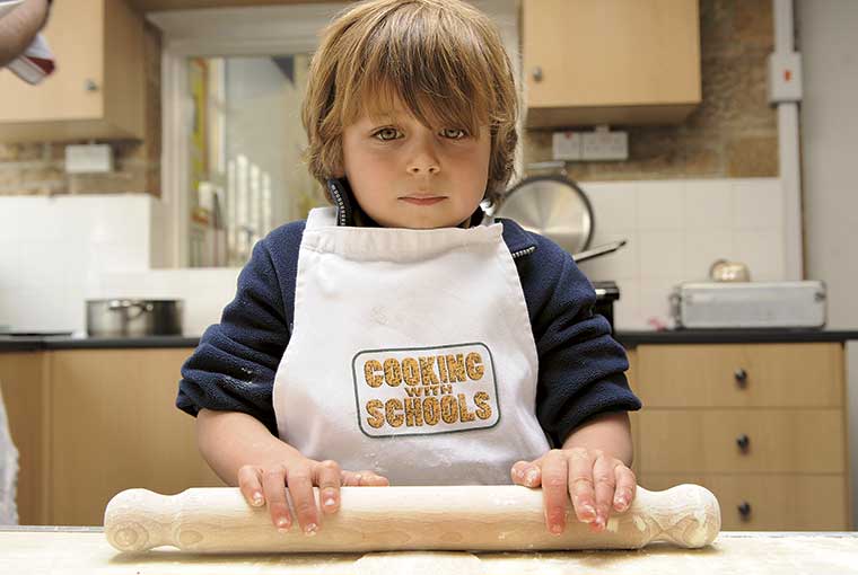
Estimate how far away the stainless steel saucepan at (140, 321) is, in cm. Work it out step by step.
Edge pixels: (85, 318), (183, 318)
Real span ≈ 30.0 cm
Span in pixels = 183 − 85 = 98 px
Focal length ≈ 830 px
Distance = focal length × real span / span in pixels = 830 × 30.0 / 98 = 254.1 cm
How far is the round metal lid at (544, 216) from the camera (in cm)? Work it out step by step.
Edge pixels: (504, 194), (592, 238)
Real span ≈ 32.4 cm
Span in pixels = √((592 − 504)² + (238 − 194)²) = 98 px
Distance = focal length × real span / span in pixels = 830 × 32.4 / 98 = 274.4 cm
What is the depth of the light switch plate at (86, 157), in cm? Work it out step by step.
Edge pixels: (64, 159), (113, 158)
Real span ≈ 17.7 cm
Span in pixels = √((113 − 64)² + (159 − 158)²) = 49 px
Distance = focal length × real span / span in pixels = 830 × 17.7 / 49 = 299.8 cm
